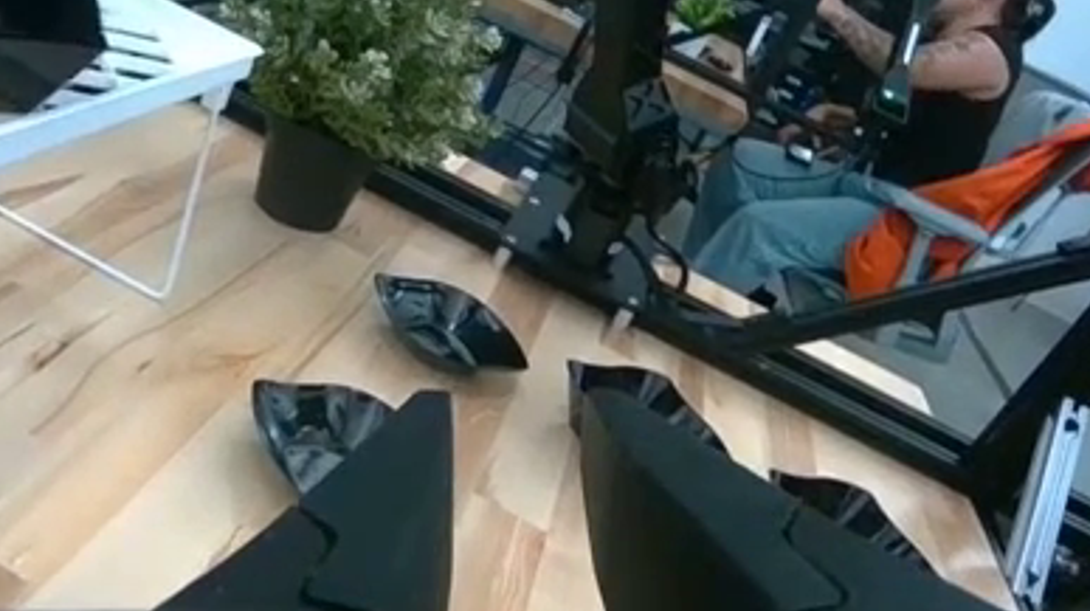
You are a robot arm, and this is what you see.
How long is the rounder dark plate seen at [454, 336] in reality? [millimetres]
104 mm
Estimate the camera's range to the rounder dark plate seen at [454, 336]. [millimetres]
567 mm
